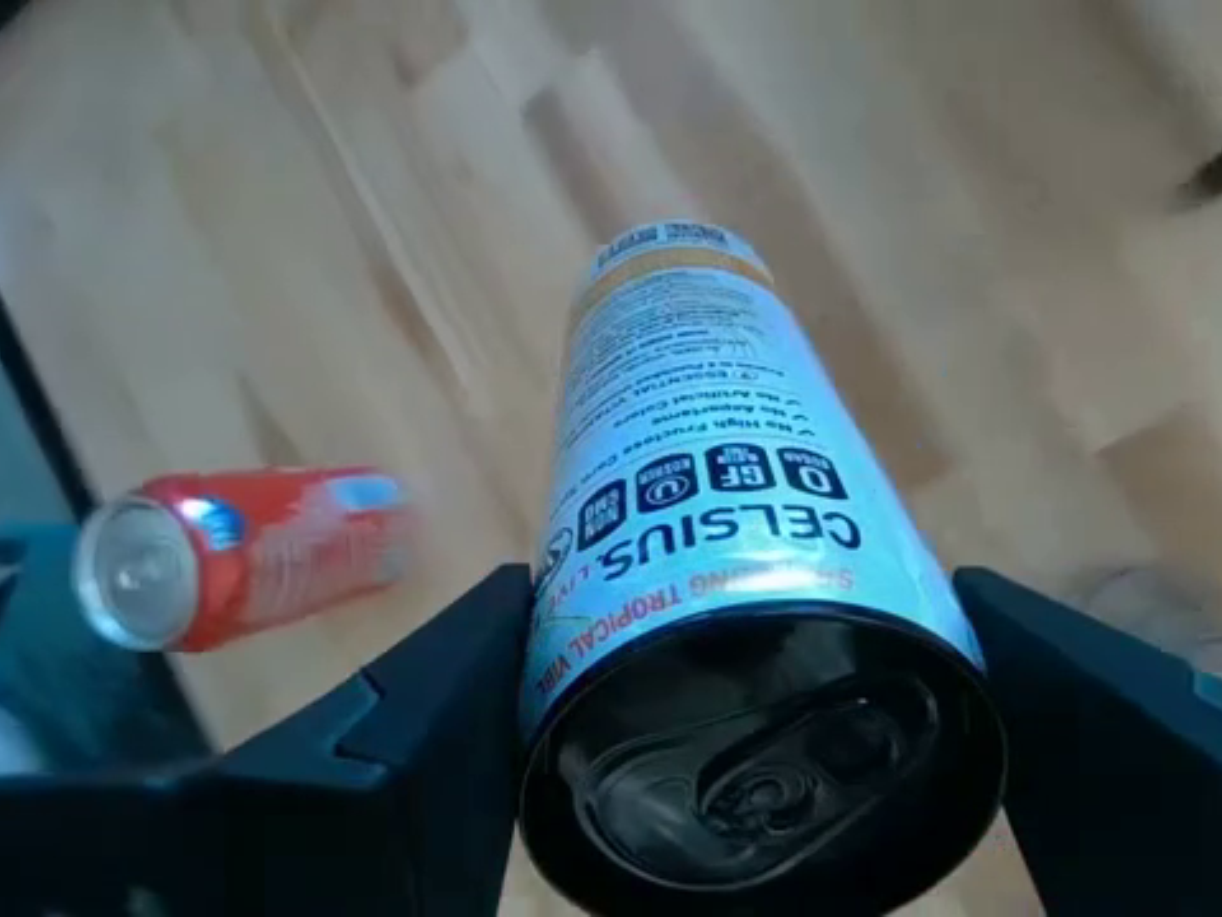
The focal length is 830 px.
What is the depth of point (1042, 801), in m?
0.084
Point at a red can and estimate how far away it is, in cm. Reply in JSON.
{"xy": [222, 551], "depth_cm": 28.9}
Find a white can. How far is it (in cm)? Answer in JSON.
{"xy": [754, 645], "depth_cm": 8.2}
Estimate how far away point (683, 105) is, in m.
0.342
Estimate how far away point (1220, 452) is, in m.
0.295
